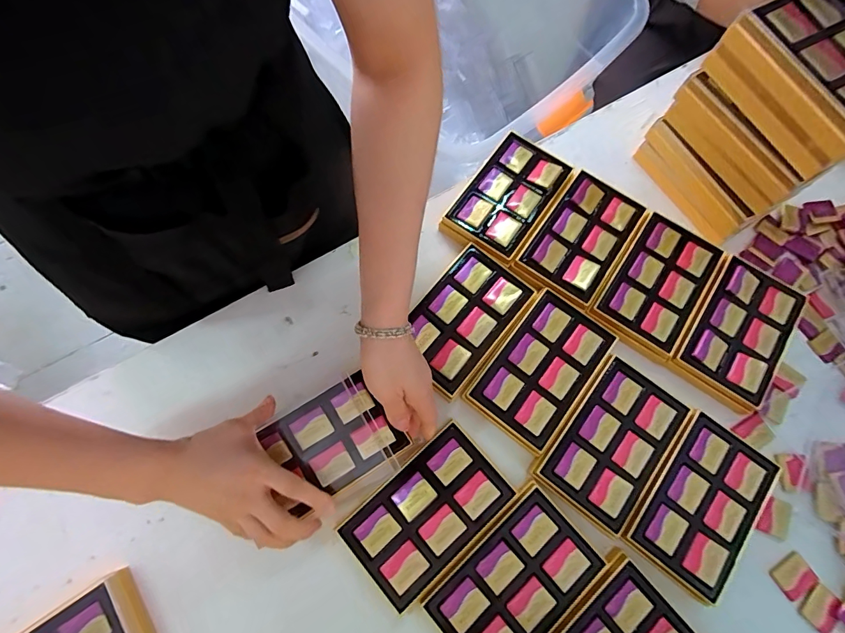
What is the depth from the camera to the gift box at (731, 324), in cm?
49.8
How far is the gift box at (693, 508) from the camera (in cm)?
44.3
